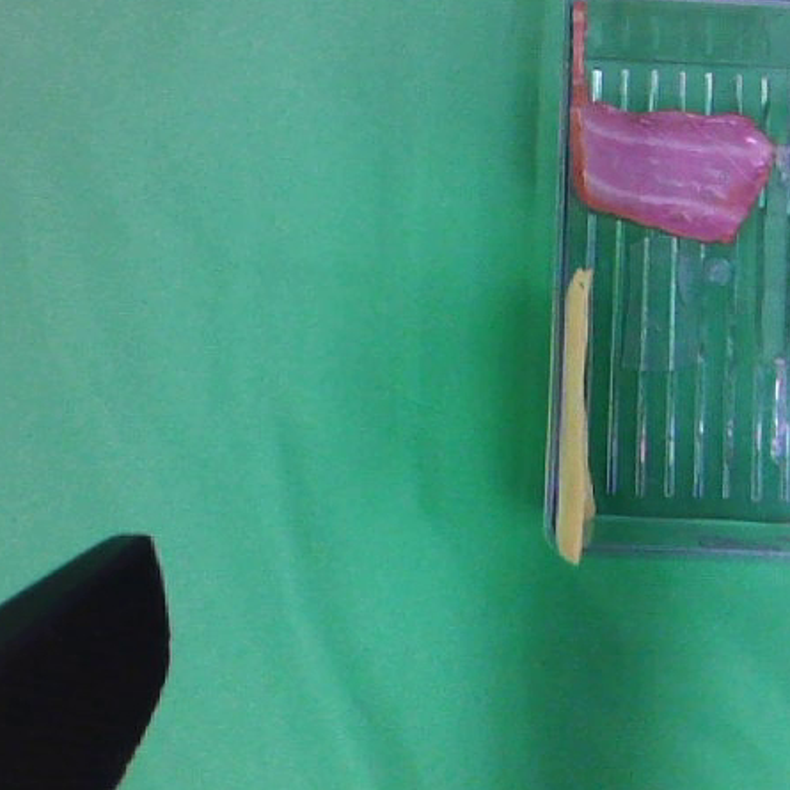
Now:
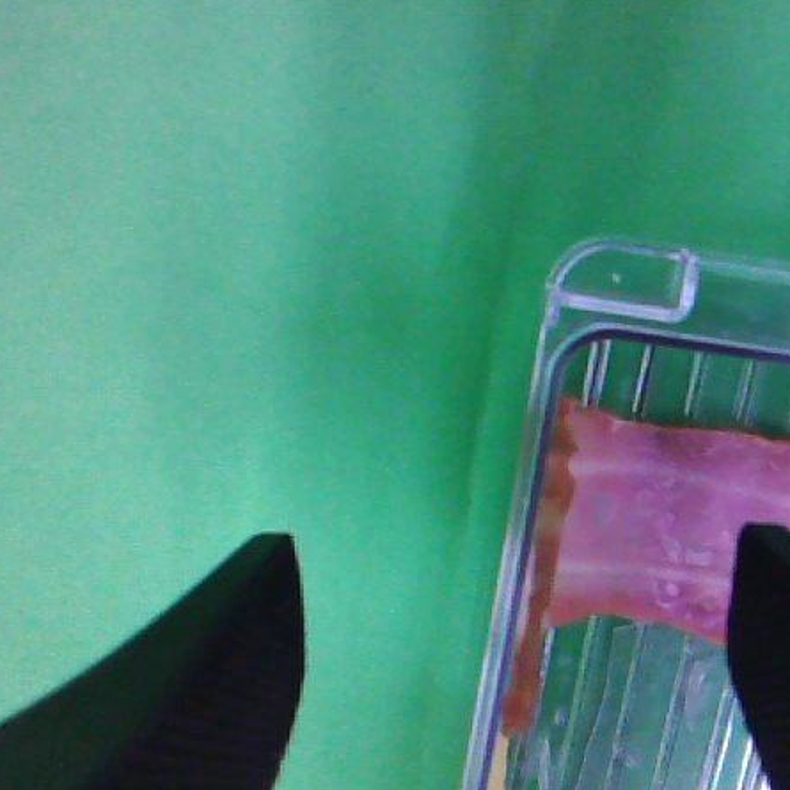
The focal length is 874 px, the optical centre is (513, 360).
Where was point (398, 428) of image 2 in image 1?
[494, 132]
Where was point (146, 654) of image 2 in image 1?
on the gripper
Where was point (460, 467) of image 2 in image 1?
[530, 152]
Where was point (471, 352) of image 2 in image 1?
[529, 86]
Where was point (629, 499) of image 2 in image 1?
[625, 153]
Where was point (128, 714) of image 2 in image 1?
on the gripper
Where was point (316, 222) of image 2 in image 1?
[443, 24]
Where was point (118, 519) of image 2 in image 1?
[346, 192]
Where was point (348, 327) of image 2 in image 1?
[463, 77]
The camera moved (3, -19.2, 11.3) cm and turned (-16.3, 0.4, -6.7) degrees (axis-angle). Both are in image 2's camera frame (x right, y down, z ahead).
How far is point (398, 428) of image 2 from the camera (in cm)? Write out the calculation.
In image 1: (494, 132)
Lens distortion: small
Corrected for the turn = (494, 132) rotated by (16.3, -0.4, 6.7) degrees = (531, -164)
Shift in y = -164 - 428 = -592 px
Pixels from centre = -164 - 360 = -524 px
Depth = (focal length * move down - pixels from centre * move ahead) / shift = (874 * (-19.2) - (-524) * 11.3) / (-592) = (-16780.8 - (-5921.2)) / (-592) = -10859.6 / (-592) = 18.3 cm
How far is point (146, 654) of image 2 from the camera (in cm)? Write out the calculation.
In image 1: it moves with the camera, so can't triangulate
Estimated depth: about 8.6 cm
